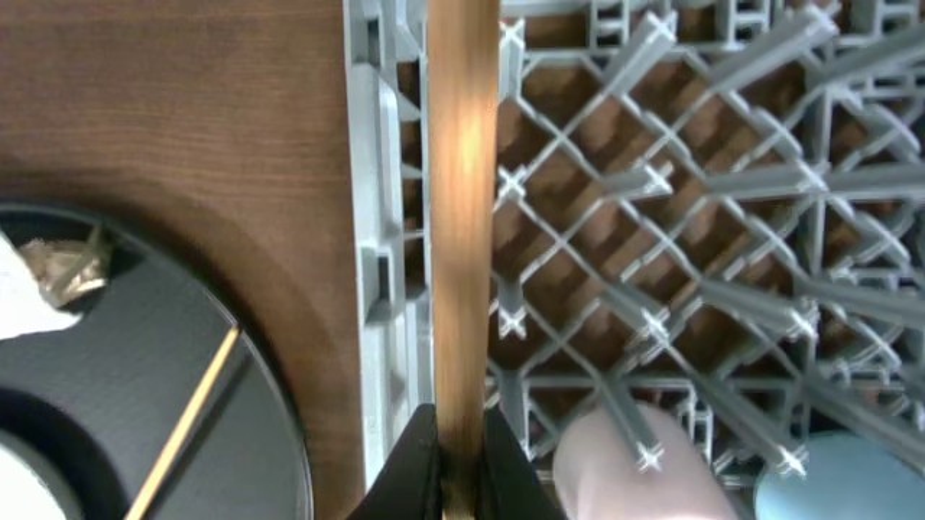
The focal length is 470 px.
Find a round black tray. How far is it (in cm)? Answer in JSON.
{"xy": [101, 377], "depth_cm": 29.8}
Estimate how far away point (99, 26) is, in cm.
28.0
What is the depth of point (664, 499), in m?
0.177
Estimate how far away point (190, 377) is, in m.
0.292
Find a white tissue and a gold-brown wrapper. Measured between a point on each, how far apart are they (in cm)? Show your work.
White tissue: at (31, 317), depth ≈ 27.2 cm
Gold-brown wrapper: at (68, 262), depth ≈ 26.5 cm
Difference in the image plane ≈ 4.3 cm
Depth difference = 27.2 − 26.5 = 0.7 cm
Distance = √(difference in the image plane² + depth difference²) = √(4.3² + 0.7²) = 4.4 cm
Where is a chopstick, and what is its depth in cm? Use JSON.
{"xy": [194, 406], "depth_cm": 29.4}
